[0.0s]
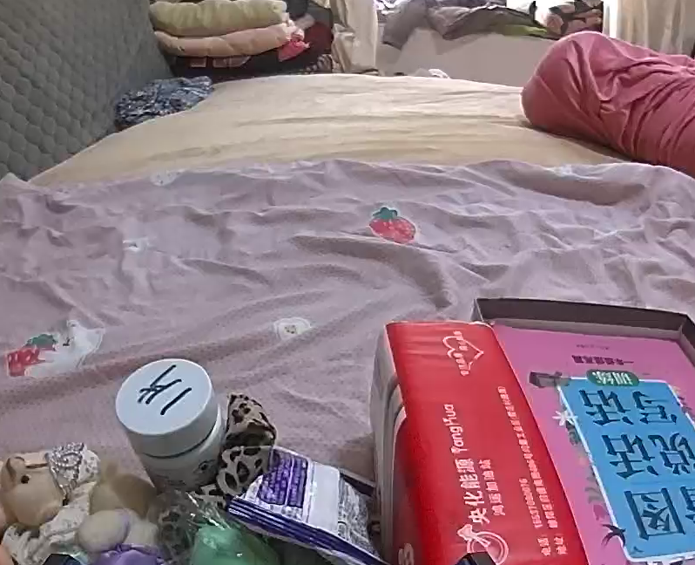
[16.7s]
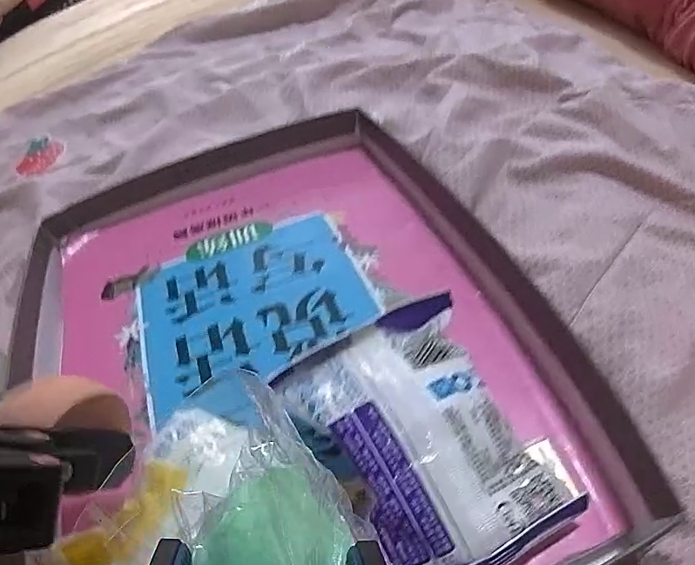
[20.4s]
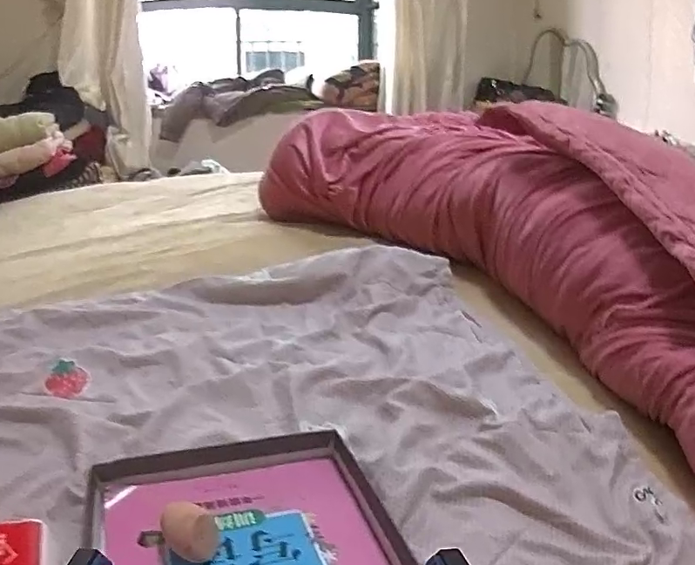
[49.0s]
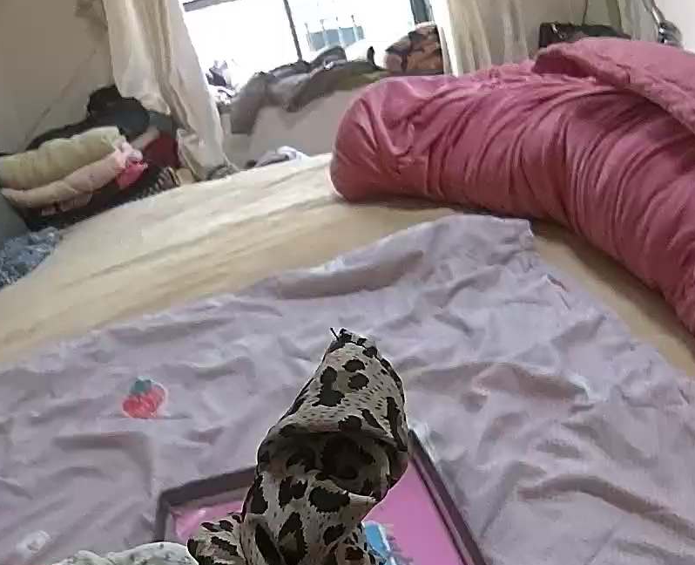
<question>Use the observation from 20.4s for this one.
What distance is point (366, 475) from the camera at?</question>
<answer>41.5 centimetres.</answer>
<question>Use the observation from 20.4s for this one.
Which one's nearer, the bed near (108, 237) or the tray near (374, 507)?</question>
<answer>The tray.</answer>
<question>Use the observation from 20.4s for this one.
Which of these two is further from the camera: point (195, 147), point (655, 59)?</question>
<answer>Point (195, 147).</answer>
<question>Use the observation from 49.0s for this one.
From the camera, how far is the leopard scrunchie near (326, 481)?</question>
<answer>10.5 centimetres.</answer>
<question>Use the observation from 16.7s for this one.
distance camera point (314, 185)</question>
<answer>33.1 centimetres.</answer>
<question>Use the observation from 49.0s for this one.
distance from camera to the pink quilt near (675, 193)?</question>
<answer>55.0 centimetres.</answer>
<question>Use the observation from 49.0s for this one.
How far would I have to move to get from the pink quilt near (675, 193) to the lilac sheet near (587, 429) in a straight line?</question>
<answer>32.7 centimetres.</answer>
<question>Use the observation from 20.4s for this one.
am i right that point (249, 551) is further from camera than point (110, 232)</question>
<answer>No.</answer>
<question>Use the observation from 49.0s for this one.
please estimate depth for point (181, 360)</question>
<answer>66.7 centimetres.</answer>
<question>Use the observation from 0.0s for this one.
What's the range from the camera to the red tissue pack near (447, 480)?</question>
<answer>20.7 centimetres.</answer>
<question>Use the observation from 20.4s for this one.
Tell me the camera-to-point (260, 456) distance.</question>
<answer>45.4 centimetres.</answer>
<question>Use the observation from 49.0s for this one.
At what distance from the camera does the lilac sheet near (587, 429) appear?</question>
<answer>41.7 centimetres.</answer>
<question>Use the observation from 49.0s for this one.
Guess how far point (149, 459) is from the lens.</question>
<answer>47.6 centimetres.</answer>
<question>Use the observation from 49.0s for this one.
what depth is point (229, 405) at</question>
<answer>55.9 centimetres.</answer>
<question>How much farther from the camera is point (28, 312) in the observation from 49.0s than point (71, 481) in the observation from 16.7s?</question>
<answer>89.7 centimetres.</answer>
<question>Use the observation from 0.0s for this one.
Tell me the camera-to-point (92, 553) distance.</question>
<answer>20.3 centimetres.</answer>
